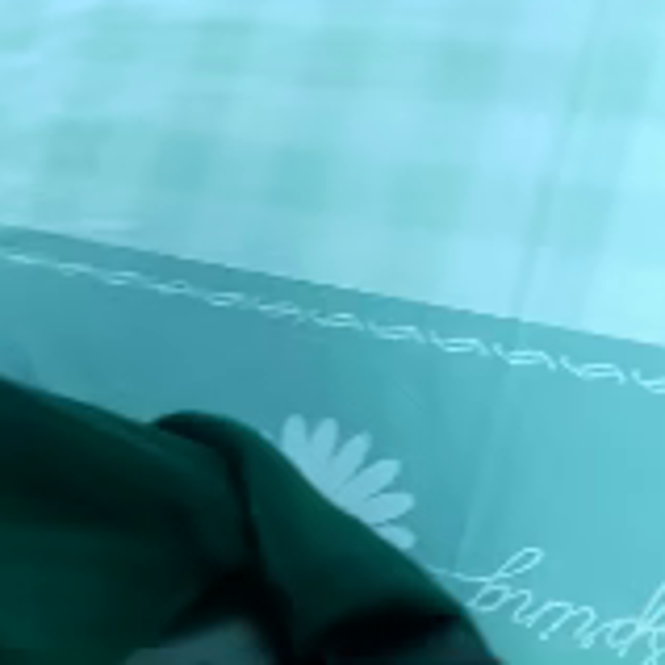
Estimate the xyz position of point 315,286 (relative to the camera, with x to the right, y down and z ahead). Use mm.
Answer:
(-10, -26, 549)

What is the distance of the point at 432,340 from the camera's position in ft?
1.712

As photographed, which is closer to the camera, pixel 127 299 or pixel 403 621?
pixel 403 621

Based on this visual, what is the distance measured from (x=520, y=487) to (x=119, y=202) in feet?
0.991

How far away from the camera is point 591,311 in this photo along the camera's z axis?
501mm

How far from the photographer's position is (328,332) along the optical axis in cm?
53.9

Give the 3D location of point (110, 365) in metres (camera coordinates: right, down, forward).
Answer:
(-0.134, 0.020, 0.575)

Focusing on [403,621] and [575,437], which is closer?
[403,621]

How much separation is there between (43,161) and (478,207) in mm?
290

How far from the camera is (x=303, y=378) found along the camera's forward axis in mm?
537

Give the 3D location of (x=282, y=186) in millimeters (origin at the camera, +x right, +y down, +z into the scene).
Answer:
(-30, -87, 571)

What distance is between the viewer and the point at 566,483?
481 mm

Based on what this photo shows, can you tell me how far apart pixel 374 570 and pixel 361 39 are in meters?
0.466

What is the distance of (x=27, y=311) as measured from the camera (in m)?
0.602

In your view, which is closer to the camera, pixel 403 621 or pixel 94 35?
pixel 403 621

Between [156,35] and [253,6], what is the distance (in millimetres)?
70

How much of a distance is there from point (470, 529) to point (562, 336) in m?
0.111

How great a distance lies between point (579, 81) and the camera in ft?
1.751

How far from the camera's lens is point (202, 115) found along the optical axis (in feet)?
1.964

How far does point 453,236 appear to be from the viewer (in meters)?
0.535

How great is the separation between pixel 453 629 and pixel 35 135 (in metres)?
0.570
